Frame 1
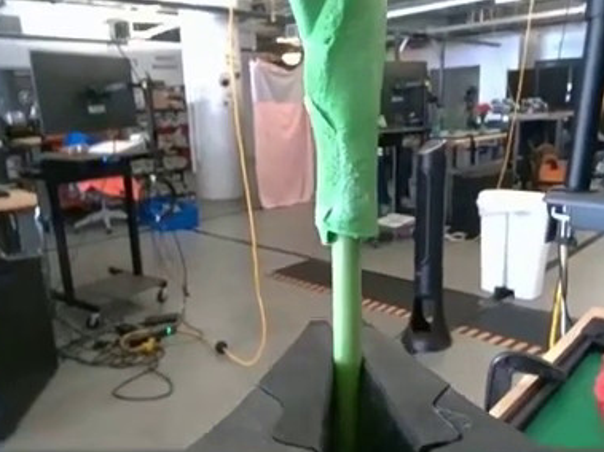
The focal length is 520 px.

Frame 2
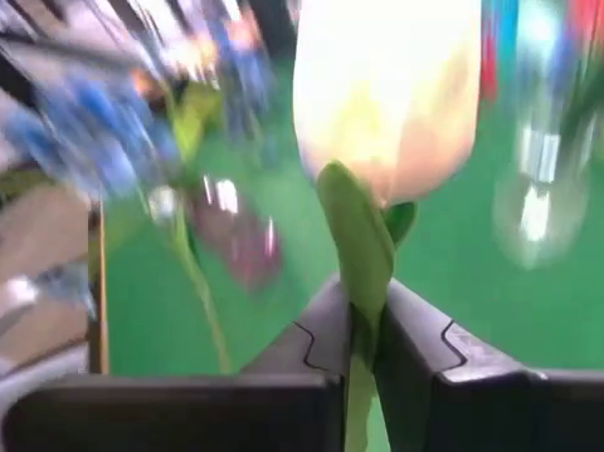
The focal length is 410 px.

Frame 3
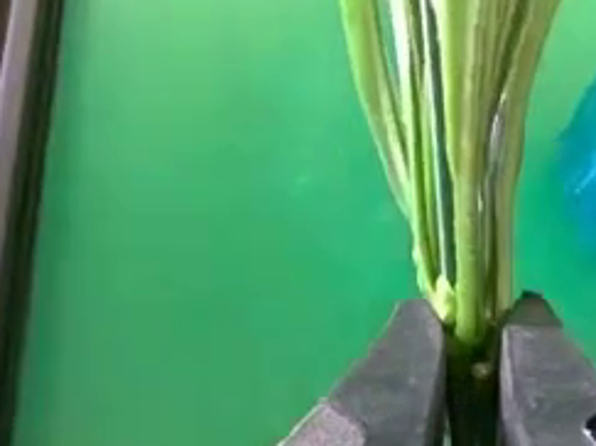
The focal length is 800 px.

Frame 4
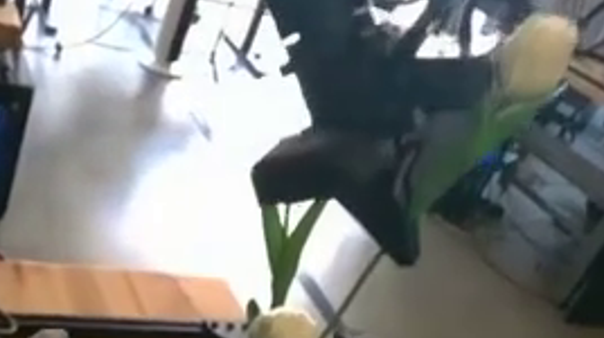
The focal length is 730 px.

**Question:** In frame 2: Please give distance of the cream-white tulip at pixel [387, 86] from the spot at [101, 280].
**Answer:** About 56 centimetres

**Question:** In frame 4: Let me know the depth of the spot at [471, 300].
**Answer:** About 322 centimetres

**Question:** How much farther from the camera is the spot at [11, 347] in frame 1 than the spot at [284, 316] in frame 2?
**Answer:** 161 centimetres

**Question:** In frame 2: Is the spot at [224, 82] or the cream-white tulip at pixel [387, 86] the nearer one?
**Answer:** The cream-white tulip at pixel [387, 86]

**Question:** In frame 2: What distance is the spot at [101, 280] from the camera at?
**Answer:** About 55 centimetres

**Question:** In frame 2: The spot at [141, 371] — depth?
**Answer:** About 45 centimetres

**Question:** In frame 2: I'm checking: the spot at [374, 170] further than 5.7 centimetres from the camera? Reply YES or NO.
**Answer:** YES

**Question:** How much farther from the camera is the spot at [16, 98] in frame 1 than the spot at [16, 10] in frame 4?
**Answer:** 343 centimetres

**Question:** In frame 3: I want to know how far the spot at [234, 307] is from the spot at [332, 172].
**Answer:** About 5 centimetres

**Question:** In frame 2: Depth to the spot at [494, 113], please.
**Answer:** About 48 centimetres

